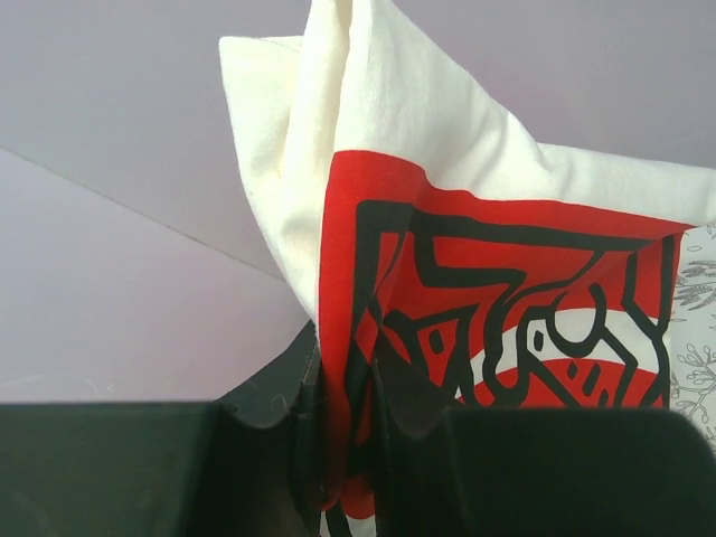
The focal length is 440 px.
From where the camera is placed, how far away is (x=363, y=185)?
109 millimetres

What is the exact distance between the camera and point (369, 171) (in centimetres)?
10.9

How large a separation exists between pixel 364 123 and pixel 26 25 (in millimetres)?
260

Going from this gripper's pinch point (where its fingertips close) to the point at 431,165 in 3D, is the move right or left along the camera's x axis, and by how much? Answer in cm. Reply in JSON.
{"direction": "right", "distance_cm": 2.6}

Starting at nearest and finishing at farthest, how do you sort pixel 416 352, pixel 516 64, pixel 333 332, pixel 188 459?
pixel 188 459 < pixel 333 332 < pixel 416 352 < pixel 516 64

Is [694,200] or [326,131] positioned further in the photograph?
[694,200]

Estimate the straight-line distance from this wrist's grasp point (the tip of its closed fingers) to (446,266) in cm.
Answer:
4.0

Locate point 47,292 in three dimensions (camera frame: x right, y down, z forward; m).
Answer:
(-0.249, 0.016, 0.358)

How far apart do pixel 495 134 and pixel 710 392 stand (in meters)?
0.26

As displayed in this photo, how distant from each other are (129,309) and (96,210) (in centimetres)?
9.6

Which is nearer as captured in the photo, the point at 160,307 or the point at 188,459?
the point at 188,459

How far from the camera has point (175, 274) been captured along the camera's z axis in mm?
453

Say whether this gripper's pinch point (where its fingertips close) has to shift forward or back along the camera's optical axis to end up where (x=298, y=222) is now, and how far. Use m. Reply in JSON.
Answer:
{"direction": "back", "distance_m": 0.029}

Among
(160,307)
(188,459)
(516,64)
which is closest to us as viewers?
(188,459)

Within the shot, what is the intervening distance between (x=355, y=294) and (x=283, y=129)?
0.06 meters

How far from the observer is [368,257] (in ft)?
0.36

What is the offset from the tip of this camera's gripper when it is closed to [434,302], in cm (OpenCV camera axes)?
(3.1, -0.8, 0.4)

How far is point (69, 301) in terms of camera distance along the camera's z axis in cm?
37.0

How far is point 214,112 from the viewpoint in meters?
0.30

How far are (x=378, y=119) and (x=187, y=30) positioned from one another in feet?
0.64

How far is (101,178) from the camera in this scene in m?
0.39

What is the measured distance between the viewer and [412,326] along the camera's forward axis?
0.496 ft

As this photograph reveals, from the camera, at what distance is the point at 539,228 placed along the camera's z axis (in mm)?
151

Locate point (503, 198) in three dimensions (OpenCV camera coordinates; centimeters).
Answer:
(5.2, -2.5, 14.6)

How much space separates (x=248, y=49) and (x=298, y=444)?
117 millimetres

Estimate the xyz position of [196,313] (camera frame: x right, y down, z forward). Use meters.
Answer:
(-0.160, 0.043, 0.460)

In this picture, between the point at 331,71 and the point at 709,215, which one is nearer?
the point at 331,71
